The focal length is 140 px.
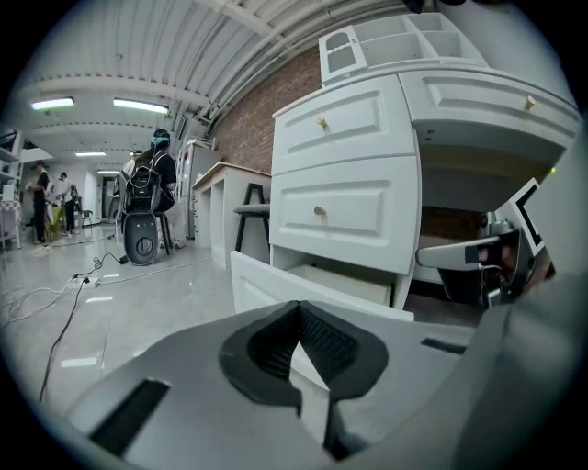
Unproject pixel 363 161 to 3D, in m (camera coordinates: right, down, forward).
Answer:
(0.137, -0.148, 0.245)

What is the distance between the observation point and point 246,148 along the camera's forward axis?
66.75 inches

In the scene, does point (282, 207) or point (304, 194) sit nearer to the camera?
point (304, 194)

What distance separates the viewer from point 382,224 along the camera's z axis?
23.5cm

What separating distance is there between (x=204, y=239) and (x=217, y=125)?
295.4 cm

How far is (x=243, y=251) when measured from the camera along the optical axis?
0.99 metres

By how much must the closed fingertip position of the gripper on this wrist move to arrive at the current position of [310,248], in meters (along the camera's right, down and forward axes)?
(0.031, -0.018, 0.234)

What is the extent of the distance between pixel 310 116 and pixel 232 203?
75.5 cm

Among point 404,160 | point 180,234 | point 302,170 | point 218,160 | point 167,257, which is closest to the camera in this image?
point 404,160

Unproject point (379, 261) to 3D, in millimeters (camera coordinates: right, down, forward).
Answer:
(163, 52, 241)

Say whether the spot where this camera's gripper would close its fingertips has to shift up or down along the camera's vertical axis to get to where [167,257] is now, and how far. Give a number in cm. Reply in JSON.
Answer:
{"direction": "down", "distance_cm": 16.6}

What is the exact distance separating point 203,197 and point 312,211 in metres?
1.65

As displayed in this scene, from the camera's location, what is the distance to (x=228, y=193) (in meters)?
0.86

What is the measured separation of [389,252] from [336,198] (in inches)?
6.08

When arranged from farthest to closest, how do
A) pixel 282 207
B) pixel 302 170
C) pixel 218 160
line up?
pixel 218 160, pixel 282 207, pixel 302 170

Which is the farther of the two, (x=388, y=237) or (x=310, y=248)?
(x=310, y=248)

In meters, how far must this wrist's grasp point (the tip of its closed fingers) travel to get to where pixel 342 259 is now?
0.20

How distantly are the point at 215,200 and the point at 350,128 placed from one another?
45.32 inches

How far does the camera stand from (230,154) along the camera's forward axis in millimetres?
2024

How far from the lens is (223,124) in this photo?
2.27m

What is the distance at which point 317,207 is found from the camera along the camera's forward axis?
299 millimetres

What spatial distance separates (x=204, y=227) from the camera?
151.0 centimetres

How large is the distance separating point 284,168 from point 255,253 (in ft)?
2.71

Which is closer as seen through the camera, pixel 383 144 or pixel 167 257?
pixel 383 144

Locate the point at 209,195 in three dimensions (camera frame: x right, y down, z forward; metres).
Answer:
(-1.039, -0.463, 1.482)

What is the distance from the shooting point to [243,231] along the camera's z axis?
96.2 cm

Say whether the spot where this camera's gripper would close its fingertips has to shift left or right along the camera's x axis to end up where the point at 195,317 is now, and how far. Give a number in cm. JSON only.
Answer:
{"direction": "left", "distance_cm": 40.3}
